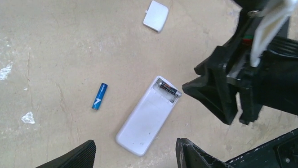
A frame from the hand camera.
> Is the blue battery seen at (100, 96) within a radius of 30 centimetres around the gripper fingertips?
Yes.
